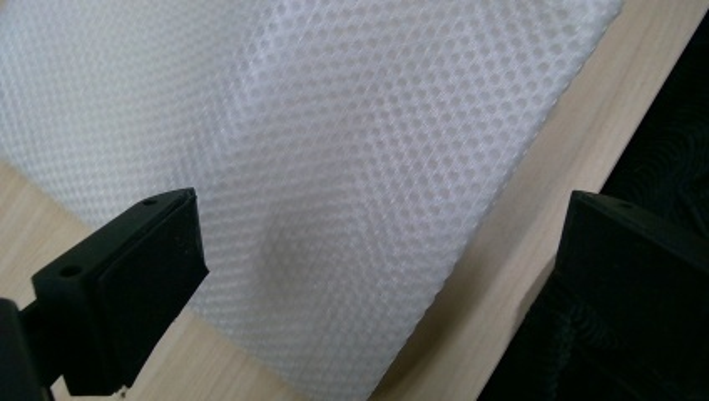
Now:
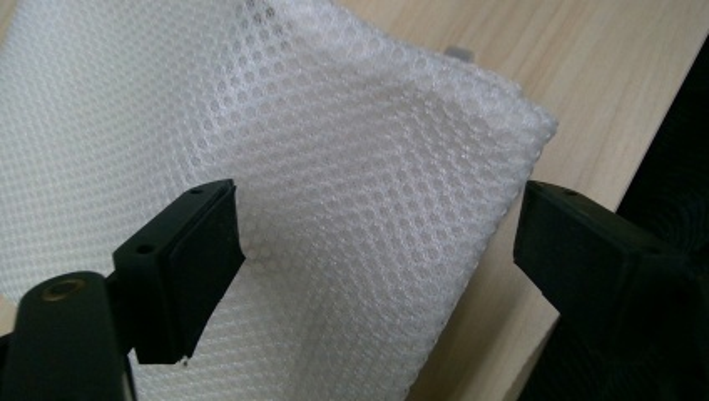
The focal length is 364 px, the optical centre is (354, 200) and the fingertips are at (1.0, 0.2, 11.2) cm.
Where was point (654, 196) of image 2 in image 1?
[664, 127]
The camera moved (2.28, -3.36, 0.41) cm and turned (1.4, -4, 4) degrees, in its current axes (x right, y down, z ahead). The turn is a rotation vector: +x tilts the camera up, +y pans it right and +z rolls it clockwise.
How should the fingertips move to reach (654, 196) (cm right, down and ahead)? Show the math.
In image 1: (664, 127)
Lens distortion: small
With the camera's turn undone = (664, 127) rotated by (-1.4, 4, -4) degrees = (703, 108)
Disparity in y = 108 - 196 = -88 px
Pixels from centre = 108 - 200 = -92 px
Depth = (focal length * move down - pixels from centre * move ahead) / disparity = (364 * (-3.36) - (-92) * 0.41) / (-88) = (-1223.04 - (-37.72)) / (-88) = -1185.32 / (-88) = 13.5 cm
Right of the camera ~ 11.3 cm
Down from the camera ~ -0.2 cm
Offset = (right, down, depth) - fingertips = (11.3, -0.2, 13.5) - (1.0, 0.2, 11.2) = (10.3, -0.4, 2.3) cm
Between the fingers? no
